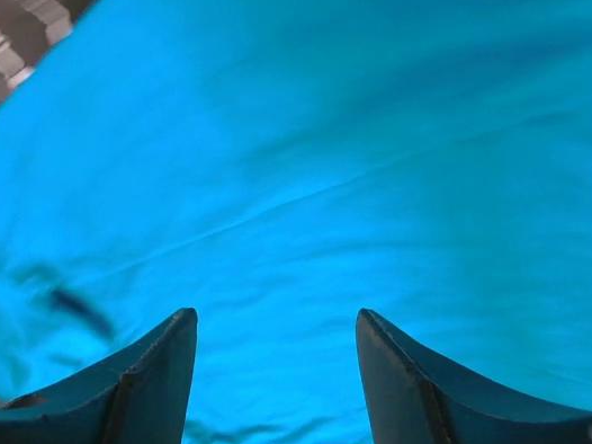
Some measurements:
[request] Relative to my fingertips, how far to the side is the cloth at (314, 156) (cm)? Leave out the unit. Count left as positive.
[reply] -1.7
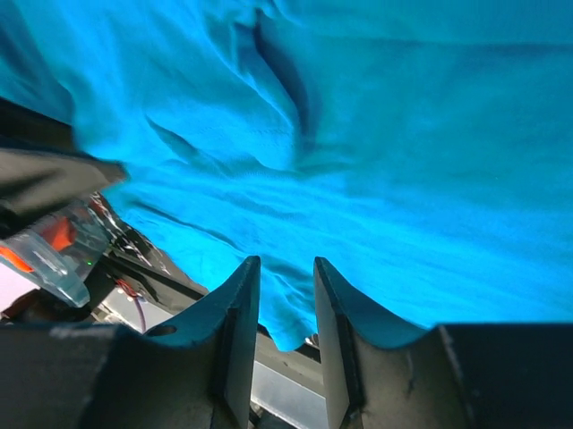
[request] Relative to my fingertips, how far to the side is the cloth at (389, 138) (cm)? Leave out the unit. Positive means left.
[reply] -3.9
